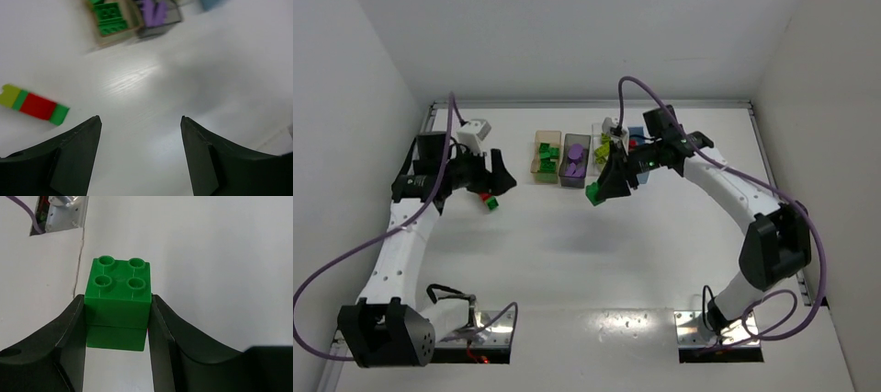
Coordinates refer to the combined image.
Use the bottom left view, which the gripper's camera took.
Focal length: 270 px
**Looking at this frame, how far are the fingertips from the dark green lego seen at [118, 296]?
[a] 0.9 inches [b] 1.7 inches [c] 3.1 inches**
[a]

